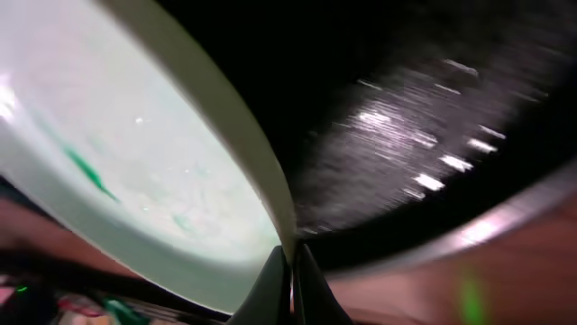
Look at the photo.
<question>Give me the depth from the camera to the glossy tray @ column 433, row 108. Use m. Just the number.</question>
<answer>0.090</answer>
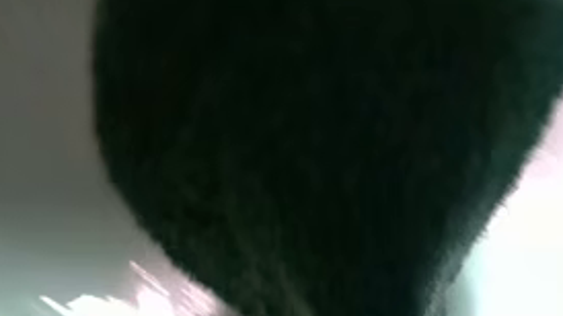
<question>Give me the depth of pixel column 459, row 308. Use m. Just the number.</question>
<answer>0.133</answer>
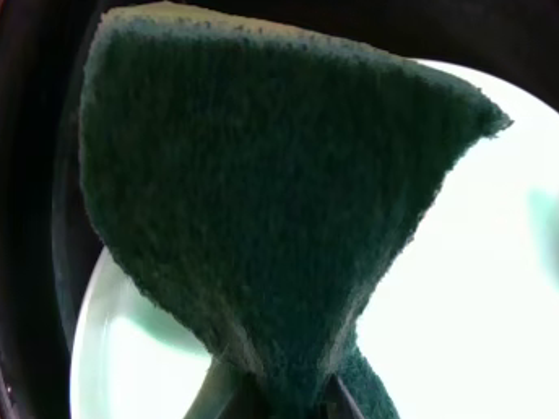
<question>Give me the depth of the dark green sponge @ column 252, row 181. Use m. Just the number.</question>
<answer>0.084</answer>
